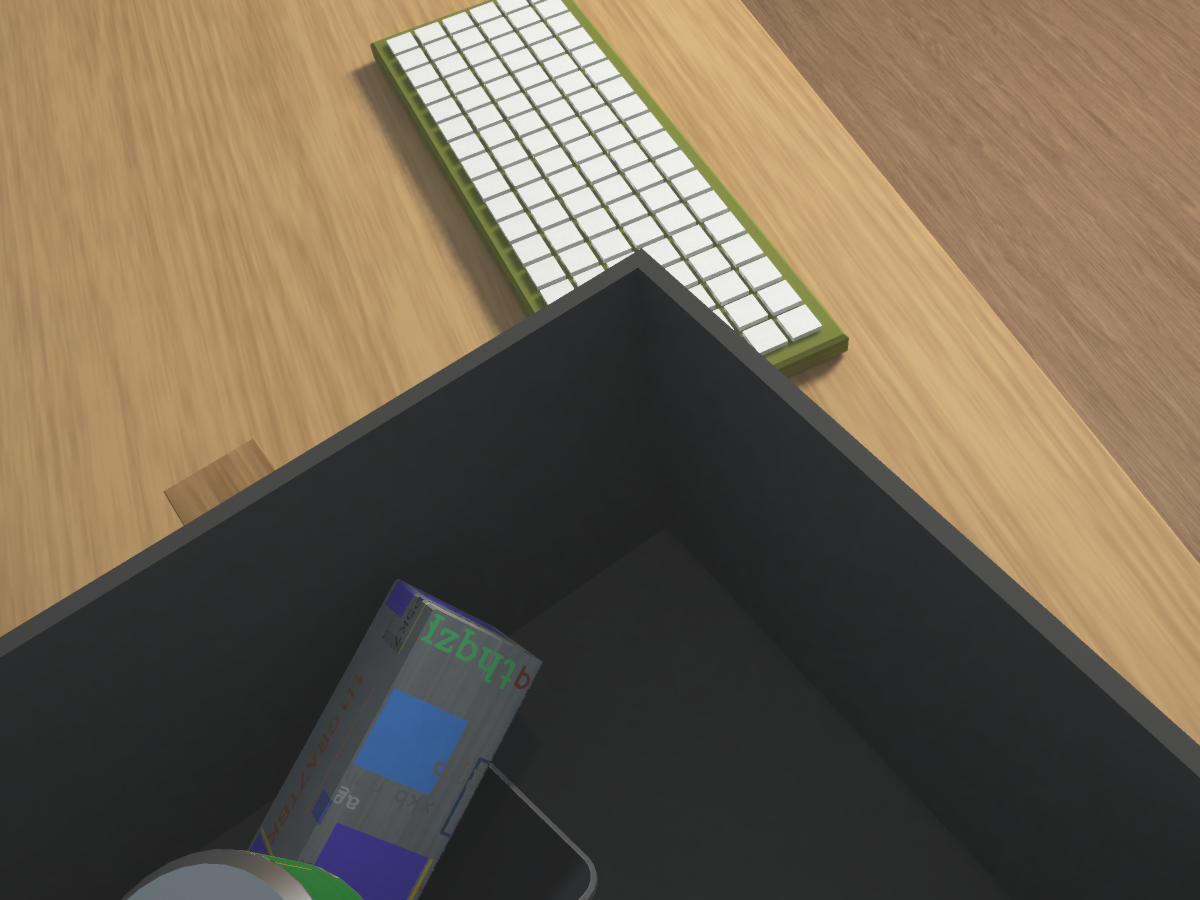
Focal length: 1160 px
Between the surface at x=1046, y=268 and the keyboard seen at x=588, y=171, the one lying at greater depth is the surface at x=1046, y=268.
Between the surface at x=789, y=136 and the surface at x=224, y=598, the one lying at greater depth is the surface at x=789, y=136.
Between the surface at x=1126, y=506 and the surface at x=319, y=841, the one lying at greater depth is the surface at x=1126, y=506.
From where the picture was taken, the surface at x=859, y=852 is about 17 in away.
Seen from the camera, the surface at x=553, y=717 lies at a depth of 19 in.
The estimated distance from the keyboard seen at x=588, y=171 to the surface at x=553, y=717 is 12 in.
